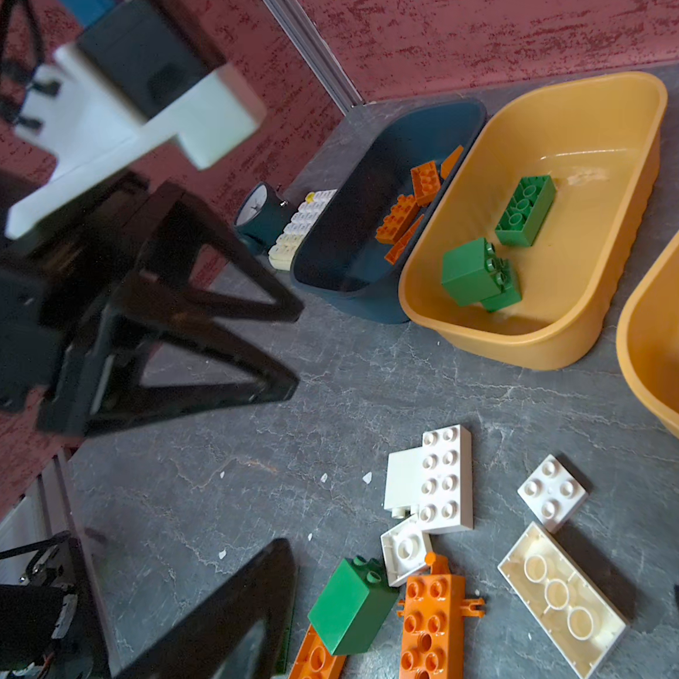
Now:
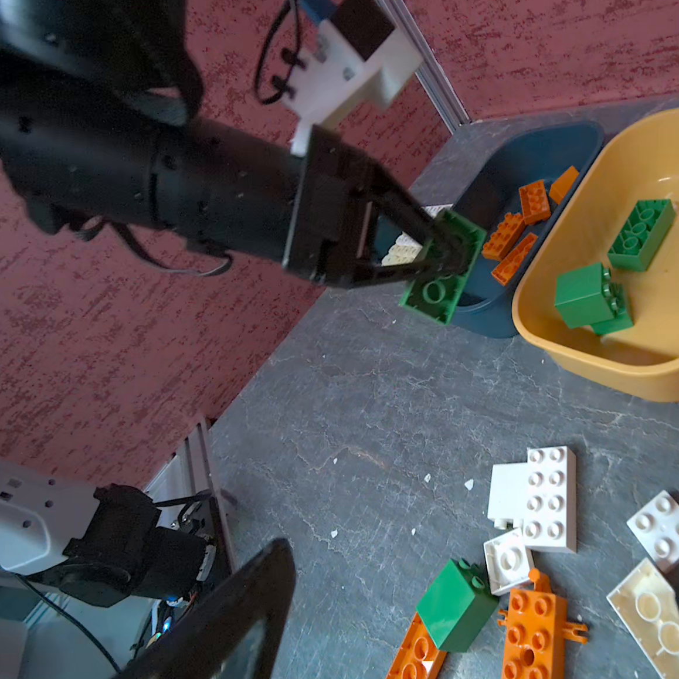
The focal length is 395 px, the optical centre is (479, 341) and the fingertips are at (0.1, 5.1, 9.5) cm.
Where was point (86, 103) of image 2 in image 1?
out of view
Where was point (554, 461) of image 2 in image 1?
[448, 441]
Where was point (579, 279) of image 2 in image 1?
[462, 256]
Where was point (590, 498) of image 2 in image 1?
[485, 473]
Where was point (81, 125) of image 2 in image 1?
out of view
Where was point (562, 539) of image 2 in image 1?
[456, 517]
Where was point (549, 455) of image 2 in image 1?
[442, 436]
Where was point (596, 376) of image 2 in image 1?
[485, 351]
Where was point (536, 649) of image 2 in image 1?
[433, 633]
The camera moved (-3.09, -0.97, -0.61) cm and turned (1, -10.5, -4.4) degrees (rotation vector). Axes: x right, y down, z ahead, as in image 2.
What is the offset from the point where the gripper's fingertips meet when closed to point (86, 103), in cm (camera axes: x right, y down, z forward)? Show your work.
Match in image 1: out of view, so can't triangulate
Depth by eye ≈ 16.0 cm
Right of the camera ≈ -16.0 cm
Down from the camera ≈ -9.0 cm
From the fingertips = (right, down, depth) - fingertips = (-16.0, -9.0, 16.0) - (0.1, 5.1, 9.5) = (-16.1, -14.1, 6.5) cm
Would closing now pinch that exact spot? no
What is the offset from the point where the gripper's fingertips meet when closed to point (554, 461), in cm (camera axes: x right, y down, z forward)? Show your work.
Match in image 1: (448, 441)
Lens distortion: small
With the camera's turn undone = (448, 441) rotated by (-1, 10.5, 4.4) degrees = (513, 449)
Parallax in x = 513 - 554 = -41 px
Pixels from centre = 513 - 479 = 34 px
Depth = (focal length · move right - pixels from centre · move ahead) / parallax = (395 · (-3.09) - 34 · (-0.61)) / (-41) = (-1220.55 - (-20.74)) / (-41) = -1199.81 / (-41) = 29.3 cm
Right of the camera ≈ 5.6 cm
Down from the camera ≈ 8.3 cm
From the fingertips = (right, down, depth) - fingertips = (5.6, 8.3, 29.3) - (0.1, 5.1, 9.5) = (5.5, 3.2, 19.8) cm
Would closing now pinch that exact spot? no
